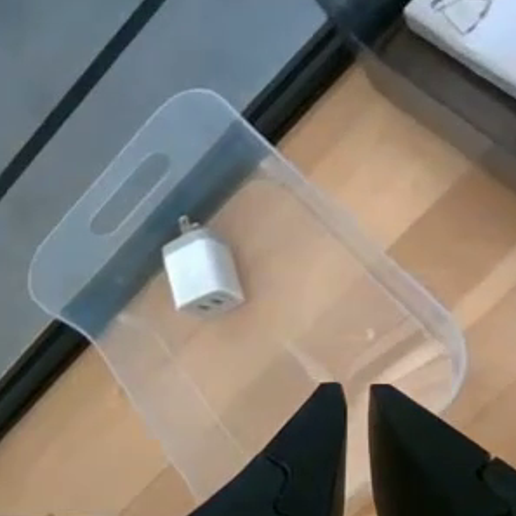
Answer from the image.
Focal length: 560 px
the small white charger width, estimated ... 1.4 inches
the small white charger longest visible dimension ... 2.3 inches
the small white charger z-depth ... 11.8 inches
